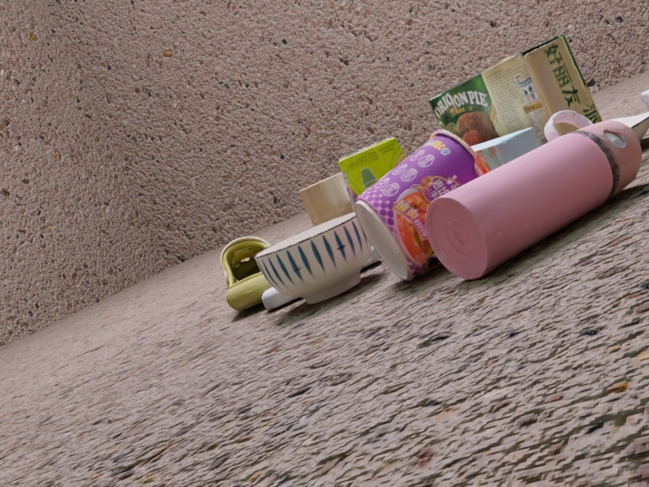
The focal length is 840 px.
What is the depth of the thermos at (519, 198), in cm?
65.6
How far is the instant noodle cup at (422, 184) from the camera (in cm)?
71.7
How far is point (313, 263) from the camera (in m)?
0.794
